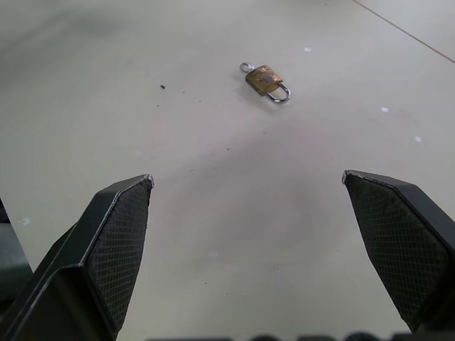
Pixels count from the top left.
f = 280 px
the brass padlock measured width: 2 centimetres
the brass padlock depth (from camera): 22 centimetres
